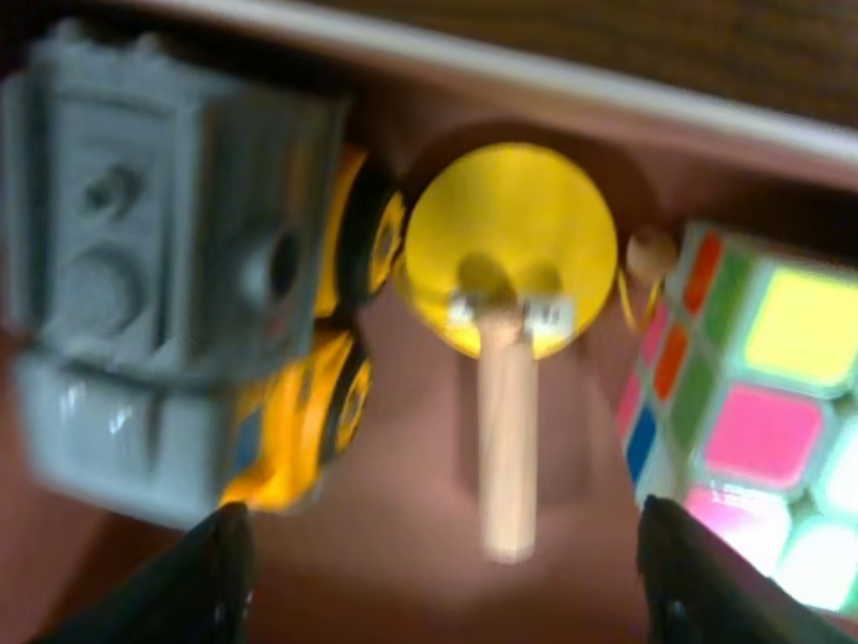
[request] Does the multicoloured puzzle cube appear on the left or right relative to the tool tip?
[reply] Right.
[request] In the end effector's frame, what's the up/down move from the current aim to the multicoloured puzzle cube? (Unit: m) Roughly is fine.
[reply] 0.02 meters up.
